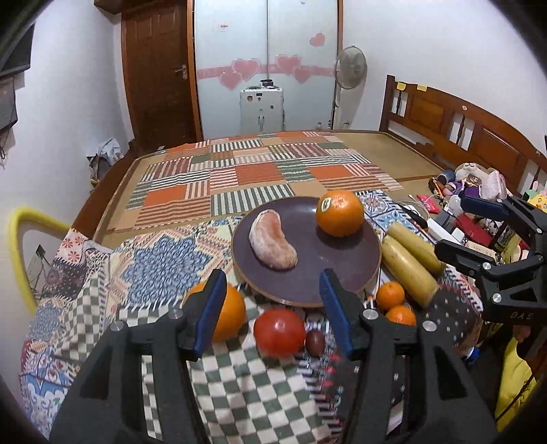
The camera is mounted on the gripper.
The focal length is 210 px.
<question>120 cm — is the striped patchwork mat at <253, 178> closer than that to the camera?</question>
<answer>yes</answer>
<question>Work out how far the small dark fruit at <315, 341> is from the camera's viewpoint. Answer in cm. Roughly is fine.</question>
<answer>17 cm, roughly.</answer>
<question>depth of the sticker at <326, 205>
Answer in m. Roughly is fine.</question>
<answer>0.27 m, roughly.</answer>
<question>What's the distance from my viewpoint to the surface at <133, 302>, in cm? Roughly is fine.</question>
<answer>21 cm.</answer>
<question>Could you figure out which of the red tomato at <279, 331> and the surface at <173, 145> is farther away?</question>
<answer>The surface at <173, 145>, I'd say.</answer>
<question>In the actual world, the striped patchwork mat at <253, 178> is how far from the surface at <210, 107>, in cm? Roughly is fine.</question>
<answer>Somewhere around 144 cm.</answer>
